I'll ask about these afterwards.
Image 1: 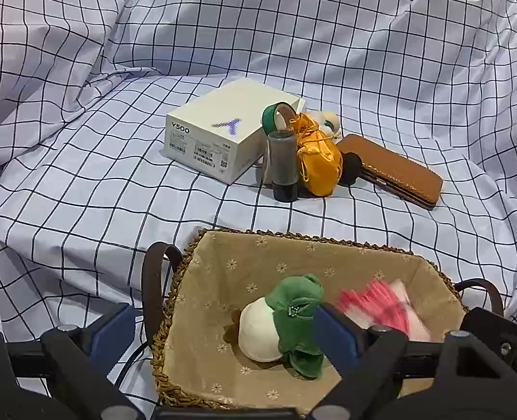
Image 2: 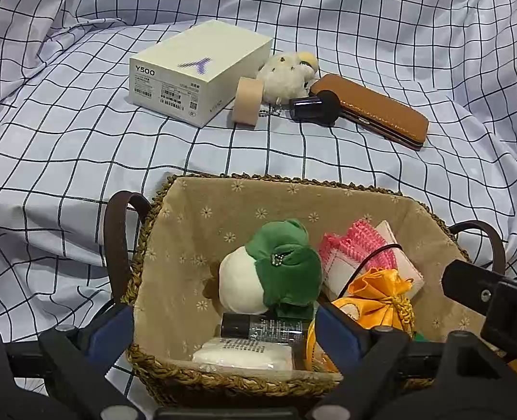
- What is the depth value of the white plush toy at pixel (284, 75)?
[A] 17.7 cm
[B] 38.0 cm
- [B] 38.0 cm
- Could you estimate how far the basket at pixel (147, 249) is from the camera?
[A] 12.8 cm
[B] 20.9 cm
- [B] 20.9 cm
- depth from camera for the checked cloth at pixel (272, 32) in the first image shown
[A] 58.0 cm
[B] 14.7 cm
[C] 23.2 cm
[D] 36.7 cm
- [A] 58.0 cm
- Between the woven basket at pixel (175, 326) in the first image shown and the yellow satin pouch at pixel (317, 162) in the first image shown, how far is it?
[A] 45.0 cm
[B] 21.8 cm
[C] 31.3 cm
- [B] 21.8 cm
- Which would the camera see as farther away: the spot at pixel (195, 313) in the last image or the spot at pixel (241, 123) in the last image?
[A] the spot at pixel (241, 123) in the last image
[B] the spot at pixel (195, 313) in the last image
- [A] the spot at pixel (241, 123) in the last image
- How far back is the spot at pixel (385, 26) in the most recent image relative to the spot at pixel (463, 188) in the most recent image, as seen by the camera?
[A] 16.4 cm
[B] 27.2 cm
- [A] 16.4 cm
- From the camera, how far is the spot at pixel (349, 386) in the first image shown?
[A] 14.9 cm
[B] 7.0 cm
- [B] 7.0 cm
